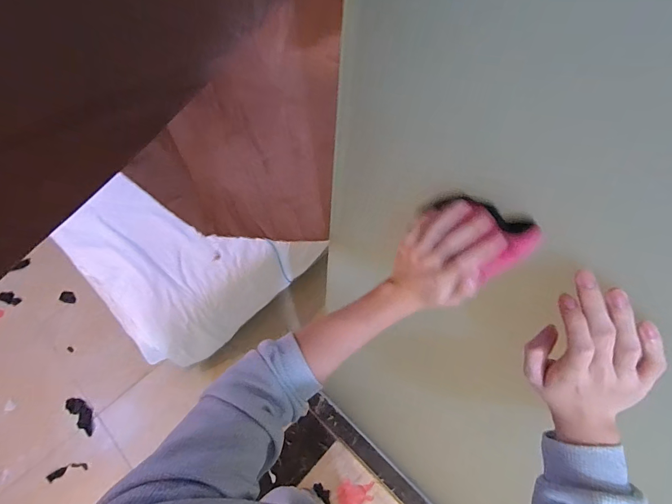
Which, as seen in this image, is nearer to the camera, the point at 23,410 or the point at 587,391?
the point at 587,391

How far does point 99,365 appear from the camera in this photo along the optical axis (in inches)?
56.87

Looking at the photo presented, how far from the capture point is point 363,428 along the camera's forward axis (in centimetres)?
133.0

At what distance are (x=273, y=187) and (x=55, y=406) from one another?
1448mm

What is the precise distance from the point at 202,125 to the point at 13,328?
1.720 metres

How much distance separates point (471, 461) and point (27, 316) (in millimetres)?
1907

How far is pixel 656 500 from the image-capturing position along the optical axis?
80.2 cm

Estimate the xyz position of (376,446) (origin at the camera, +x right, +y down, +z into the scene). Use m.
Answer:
(0.151, 0.735, 1.308)

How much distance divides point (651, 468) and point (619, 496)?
75.4 cm

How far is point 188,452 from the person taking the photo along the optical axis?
0.303 metres

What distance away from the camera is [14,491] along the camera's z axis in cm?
112.2

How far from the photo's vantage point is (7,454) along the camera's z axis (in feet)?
3.829

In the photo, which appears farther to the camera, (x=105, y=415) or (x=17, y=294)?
(x=17, y=294)

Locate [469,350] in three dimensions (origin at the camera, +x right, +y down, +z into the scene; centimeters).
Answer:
(46.0, 34.0, 121.6)

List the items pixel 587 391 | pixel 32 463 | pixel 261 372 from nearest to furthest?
pixel 587 391 < pixel 261 372 < pixel 32 463

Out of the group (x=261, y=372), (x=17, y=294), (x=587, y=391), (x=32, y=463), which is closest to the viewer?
(x=587, y=391)

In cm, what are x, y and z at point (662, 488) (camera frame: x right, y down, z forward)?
(73.7, 53.5, 79.7)

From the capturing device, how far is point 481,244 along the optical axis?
1.109ft

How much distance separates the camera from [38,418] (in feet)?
4.162

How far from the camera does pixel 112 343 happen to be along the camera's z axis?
1541 millimetres

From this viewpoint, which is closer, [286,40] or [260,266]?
[286,40]

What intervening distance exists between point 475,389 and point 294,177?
1.025 metres

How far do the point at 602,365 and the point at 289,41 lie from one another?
1.702 feet
